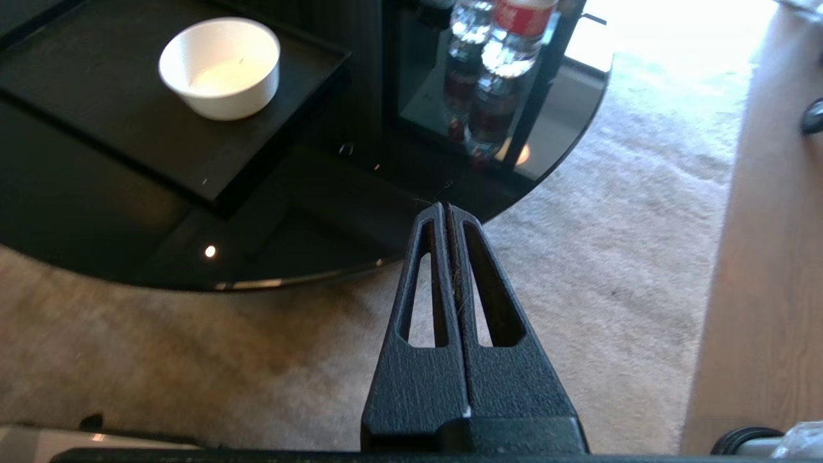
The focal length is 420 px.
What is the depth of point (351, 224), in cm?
40.1
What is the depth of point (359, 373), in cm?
75.3
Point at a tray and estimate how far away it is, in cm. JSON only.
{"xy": [78, 71], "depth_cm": 47.6}
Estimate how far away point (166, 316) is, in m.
0.784
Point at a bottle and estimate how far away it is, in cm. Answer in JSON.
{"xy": [515, 37], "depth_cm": 45.5}
